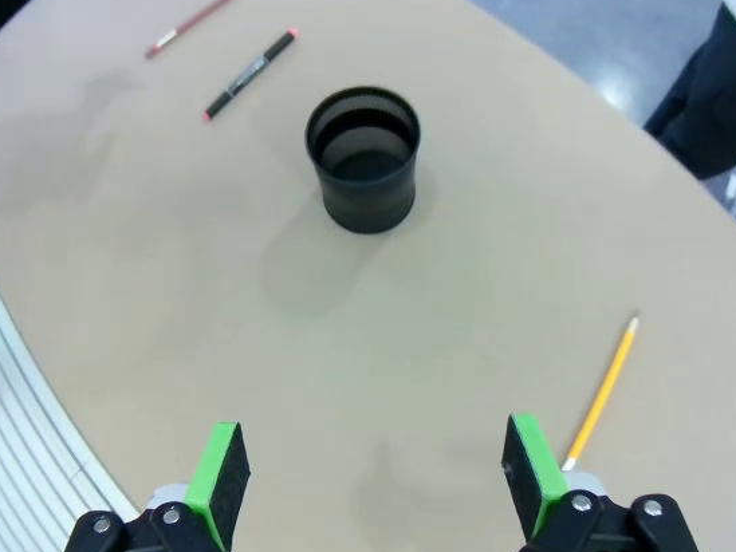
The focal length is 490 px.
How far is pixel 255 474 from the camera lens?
37.0 cm

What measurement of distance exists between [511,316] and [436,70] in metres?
0.257

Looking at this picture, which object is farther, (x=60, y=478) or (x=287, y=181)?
(x=60, y=478)

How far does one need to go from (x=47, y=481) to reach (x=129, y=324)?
12.42 inches

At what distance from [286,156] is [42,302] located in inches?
11.50

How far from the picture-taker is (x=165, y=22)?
50.6 centimetres

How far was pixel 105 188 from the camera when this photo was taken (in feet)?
1.472

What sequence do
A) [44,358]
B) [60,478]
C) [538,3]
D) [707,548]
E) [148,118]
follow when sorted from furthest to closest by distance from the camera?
[538,3]
[60,478]
[148,118]
[44,358]
[707,548]

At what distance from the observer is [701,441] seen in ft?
1.155

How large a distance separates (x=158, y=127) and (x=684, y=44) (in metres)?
2.121

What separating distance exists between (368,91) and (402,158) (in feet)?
0.268

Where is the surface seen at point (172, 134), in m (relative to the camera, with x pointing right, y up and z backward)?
(-0.201, 0.146, -0.459)

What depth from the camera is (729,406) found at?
358 mm

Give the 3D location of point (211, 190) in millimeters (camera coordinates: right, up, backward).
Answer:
(-148, 81, -439)

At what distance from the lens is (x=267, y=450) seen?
1.232 feet

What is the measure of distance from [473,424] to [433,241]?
156 mm

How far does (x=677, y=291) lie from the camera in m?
0.390

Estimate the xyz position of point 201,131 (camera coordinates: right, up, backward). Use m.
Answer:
(-0.167, 0.146, -0.458)

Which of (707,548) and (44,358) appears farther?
(44,358)

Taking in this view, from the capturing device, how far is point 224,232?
0.427m

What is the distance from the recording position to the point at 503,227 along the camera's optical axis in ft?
1.361

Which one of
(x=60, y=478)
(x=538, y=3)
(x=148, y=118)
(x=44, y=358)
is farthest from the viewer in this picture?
(x=538, y=3)
